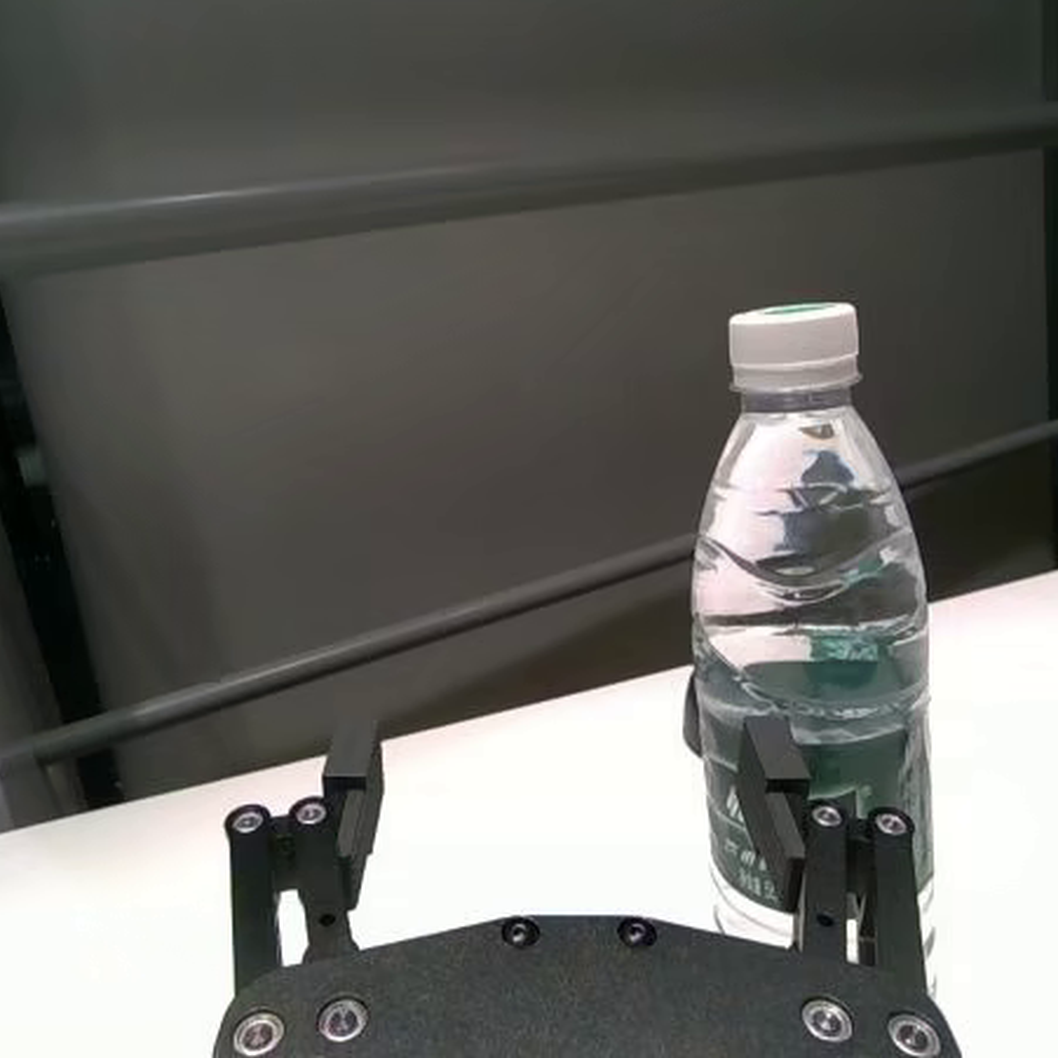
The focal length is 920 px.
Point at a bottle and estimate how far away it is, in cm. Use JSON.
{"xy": [810, 589], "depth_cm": 22.0}
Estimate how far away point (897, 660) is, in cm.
22.3
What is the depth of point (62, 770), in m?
0.729
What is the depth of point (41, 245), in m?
0.579
